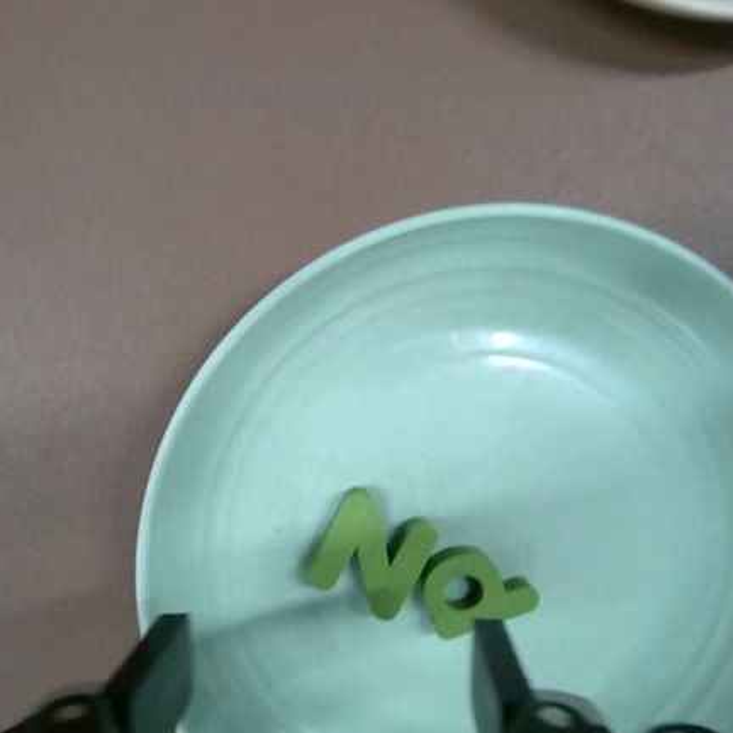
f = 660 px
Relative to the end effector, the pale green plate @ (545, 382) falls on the right.
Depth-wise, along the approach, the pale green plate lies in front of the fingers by 3.8 centimetres.
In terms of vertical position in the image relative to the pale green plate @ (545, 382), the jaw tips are further down.
